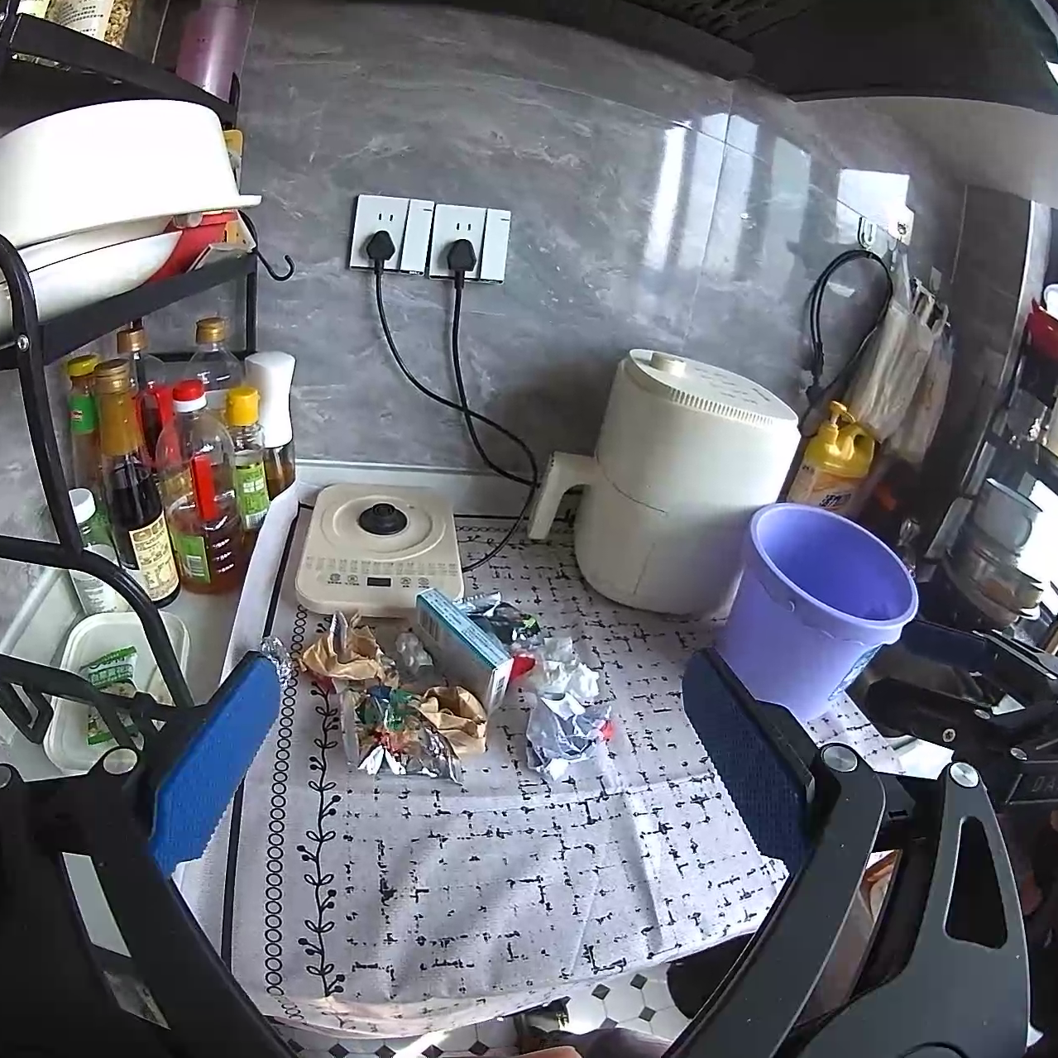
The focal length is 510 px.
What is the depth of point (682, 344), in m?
0.615
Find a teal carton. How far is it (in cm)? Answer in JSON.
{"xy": [463, 655], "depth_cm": 40.2}
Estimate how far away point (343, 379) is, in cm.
58.8
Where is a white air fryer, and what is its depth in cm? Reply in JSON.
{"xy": [686, 480], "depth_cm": 45.8}
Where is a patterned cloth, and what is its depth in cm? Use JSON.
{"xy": [480, 877], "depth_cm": 28.5}
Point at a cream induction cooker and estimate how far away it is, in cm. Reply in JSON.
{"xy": [376, 550], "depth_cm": 54.1}
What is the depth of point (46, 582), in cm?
35.9
